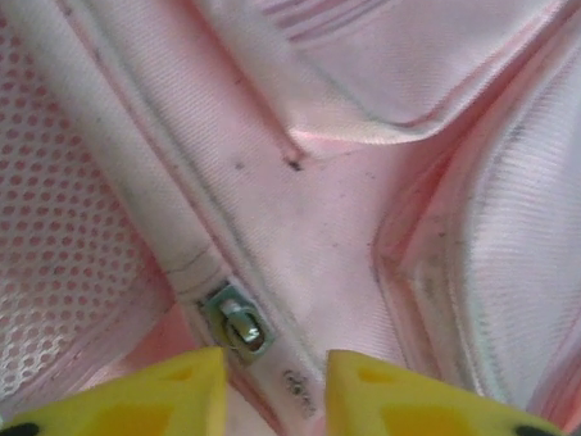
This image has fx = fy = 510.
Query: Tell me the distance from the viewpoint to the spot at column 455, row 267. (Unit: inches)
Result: 4.9
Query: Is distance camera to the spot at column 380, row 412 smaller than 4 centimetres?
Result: nope
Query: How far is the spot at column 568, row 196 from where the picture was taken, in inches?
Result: 6.7
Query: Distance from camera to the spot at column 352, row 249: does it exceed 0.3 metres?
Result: nope
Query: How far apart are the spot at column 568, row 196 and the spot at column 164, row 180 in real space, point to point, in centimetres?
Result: 13.9
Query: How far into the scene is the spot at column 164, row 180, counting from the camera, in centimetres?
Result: 9.2
